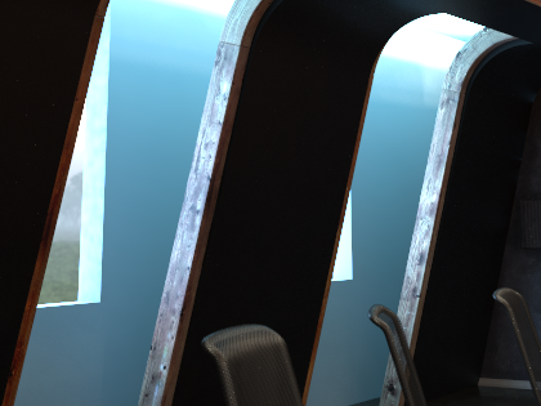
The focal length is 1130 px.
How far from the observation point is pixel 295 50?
25.2 feet

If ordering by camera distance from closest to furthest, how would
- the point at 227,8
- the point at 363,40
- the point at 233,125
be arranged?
the point at 233,125 → the point at 363,40 → the point at 227,8

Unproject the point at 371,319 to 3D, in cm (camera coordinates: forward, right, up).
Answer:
(427, 37, -40)

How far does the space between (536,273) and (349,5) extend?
462cm

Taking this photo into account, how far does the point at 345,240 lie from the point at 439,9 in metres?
3.17

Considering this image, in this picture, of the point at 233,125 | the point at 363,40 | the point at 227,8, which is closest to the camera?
the point at 233,125

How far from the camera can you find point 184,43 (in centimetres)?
865

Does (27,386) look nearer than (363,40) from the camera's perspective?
Yes

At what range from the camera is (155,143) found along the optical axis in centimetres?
837

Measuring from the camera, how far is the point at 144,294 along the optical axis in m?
8.29

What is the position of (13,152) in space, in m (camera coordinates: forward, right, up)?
(5.89, -1.30, 0.26)

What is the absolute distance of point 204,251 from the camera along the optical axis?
747 centimetres

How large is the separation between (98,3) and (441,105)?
4.69 meters

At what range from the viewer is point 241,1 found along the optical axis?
7223 millimetres

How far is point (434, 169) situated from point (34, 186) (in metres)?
4.82

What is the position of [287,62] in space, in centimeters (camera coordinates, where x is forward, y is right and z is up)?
(765, 11, 93)

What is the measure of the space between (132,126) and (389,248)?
388cm

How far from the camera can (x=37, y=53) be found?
5.83 m

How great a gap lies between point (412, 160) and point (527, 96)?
1.37 meters

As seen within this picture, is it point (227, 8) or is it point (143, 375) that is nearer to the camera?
point (143, 375)

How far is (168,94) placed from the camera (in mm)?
8491

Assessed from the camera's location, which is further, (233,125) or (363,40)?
(363,40)

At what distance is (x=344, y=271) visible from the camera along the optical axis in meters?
10.7
